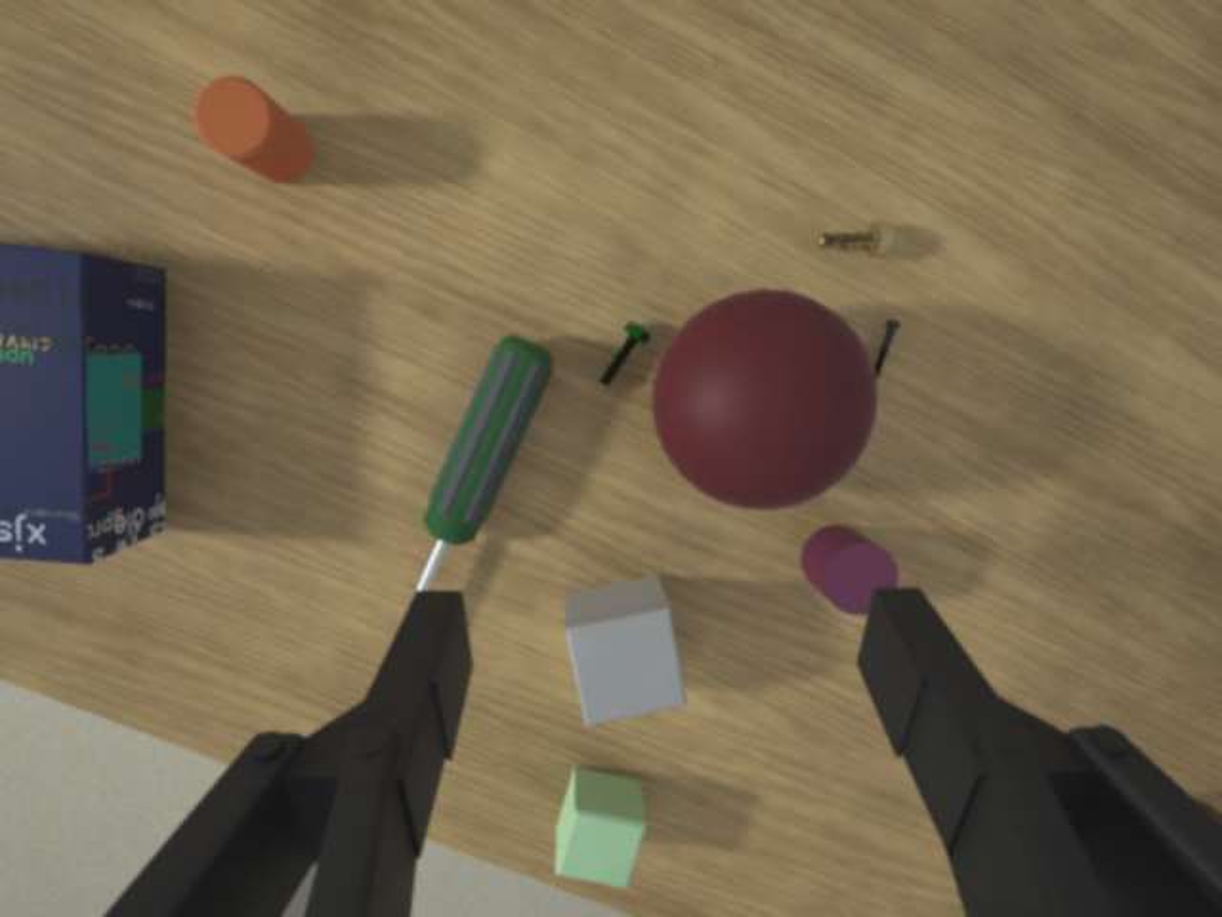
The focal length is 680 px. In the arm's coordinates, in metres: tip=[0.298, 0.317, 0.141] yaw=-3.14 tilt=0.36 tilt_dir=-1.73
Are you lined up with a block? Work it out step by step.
Block: at (623, 650)
Where the gripper would land: (623, 506)
Error right in the image ≈ -0.003 m
Error up in the image ≈ -0.038 m
Image right, in the arm's axes = (cos(yaw), sin(yaw)) = (cos(-3.14), sin(-3.14)) = (-1.000, -0.002)
Image up, in the arm's axes = (-sin(yaw), cos(yaw)) = (0.002, -1.000)
Move = error right × image right + error up × image up = -0.003 × (-1.000, -0.002) + (-0.038) × (0.002, -1.000) = (0.003, 0.038) m
Target = tip + move = (0.298, 0.317) + (0.003, 0.038) = (0.301, 0.355) m
Distance to move = √(0.003² + 0.038²) = 0.038 m
Lined up (within 0.02 m)? 0.038 ≥ 0.02, so no
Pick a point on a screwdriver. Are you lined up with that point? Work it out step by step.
Screwdriver: at (485, 446)
Where the gripper would land: (623, 506)
Error right in the image ≈ -0.046 m
Error up in the image ≈ 0.026 m
Image right, in the arm's axes = (cos(yaw), sin(yaw)) = (cos(-3.14), sin(-3.14)) = (-1.000, -0.002)
Image up, in the arm's axes = (-sin(yaw), cos(yaw)) = (0.002, -1.000)
Move = error right × image right + error up × image up = -0.046 × (-1.000, -0.002) + 0.026 × (0.002, -1.000) = (0.046, -0.026) m
Target = tip + move = (0.298, 0.317) + (0.046, -0.026) = (0.344, 0.291) m
Distance to move = √(0.046² + (-0.026)²) = 0.053 m
Lined up (within 0.02 m)? 0.053 ≥ 0.02, so no
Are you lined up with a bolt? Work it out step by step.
Bolt: at (625, 350)
Where the gripper would land: (623, 506)
Error right in the image ≈ 0.000 m
Error up in the image ≈ 0.056 m
Image right, in the arm's axes = (cos(yaw), sin(yaw)) = (cos(-3.14), sin(-3.14)) = (-1.000, -0.002)
Image up, in the arm's axes = (-sin(yaw), cos(yaw)) = (0.002, -1.000)
Move = error right × image right + error up × image up = 0.000 × (-1.000, -0.002) + 0.056 × (0.002, -1.000) = (0.000, -0.056) m
Target = tip + move = (0.298, 0.317) + (0.000, -0.056) = (0.298, 0.261) m
Distance to move = √(0.000² + (-0.056)²) = 0.056 m
Lined up (within 0.02 m)? 0.056 ≥ 0.02, so no
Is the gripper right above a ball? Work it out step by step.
Ball: at (764, 400)
Where the gripper would land: (623, 506)
Error right in the image ≈ 0.031 m
Error up in the image ≈ 0.043 m
Image right, in the arm's axes = (cos(yaw), sin(yaw)) = (cos(-3.14), sin(-3.14)) = (-1.000, -0.002)
Image up, in the arm's axes = (-sin(yaw), cos(yaw)) = (0.002, -1.000)
Move = error right × image right + error up × image up = 0.031 × (-1.000, -0.002) + 0.043 × (0.002, -1.000) = (-0.031, -0.043) m
Target = tip + move = (0.298, 0.317) + (-0.031, -0.043) = (0.267, 0.274) m
Distance to move = √((-0.031)² + (-0.043)²) = 0.053 m
Lined up (within 0.02 m)? 0.053 ≥ 0.02, so no
